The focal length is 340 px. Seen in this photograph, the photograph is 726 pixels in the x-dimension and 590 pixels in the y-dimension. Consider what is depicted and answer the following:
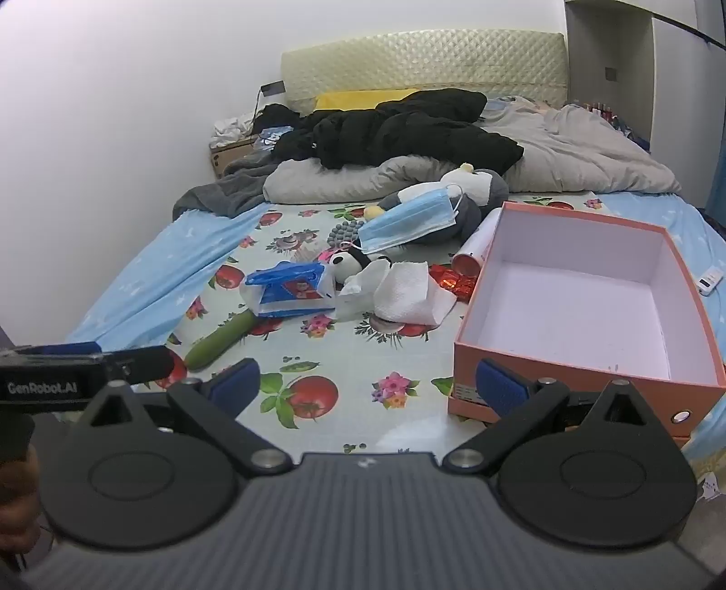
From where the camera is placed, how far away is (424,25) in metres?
1.61

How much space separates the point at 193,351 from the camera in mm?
477

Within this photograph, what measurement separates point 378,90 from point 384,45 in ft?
1.02

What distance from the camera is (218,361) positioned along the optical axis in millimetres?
491

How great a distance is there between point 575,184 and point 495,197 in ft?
1.04

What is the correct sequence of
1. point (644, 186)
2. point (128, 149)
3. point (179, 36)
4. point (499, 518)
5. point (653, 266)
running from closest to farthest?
1. point (499, 518)
2. point (653, 266)
3. point (644, 186)
4. point (128, 149)
5. point (179, 36)

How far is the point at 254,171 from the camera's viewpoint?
44.87 inches

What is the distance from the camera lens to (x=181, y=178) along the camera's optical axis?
64.43 inches

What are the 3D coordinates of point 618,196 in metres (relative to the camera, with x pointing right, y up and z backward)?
(0.697, 0.237, -0.725)

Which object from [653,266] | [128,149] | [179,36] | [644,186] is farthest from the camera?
[179,36]

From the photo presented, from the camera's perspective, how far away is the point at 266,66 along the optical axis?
188.2 cm

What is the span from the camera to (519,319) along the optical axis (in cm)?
46.8

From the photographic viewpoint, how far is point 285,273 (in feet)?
1.74

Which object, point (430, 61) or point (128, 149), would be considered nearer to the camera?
point (128, 149)

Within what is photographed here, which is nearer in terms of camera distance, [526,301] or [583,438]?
[583,438]

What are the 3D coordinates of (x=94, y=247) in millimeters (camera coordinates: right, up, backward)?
(-1223, 157, -1134)

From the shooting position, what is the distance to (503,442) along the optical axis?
6.5cm

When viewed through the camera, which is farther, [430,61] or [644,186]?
[430,61]

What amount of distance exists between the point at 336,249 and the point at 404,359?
10.81 inches

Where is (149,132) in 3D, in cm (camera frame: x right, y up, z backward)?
(-113.3, 77.4, -135.1)

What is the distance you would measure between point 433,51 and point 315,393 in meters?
2.03

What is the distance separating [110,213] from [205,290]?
1125 millimetres

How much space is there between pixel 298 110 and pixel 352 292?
191.8cm
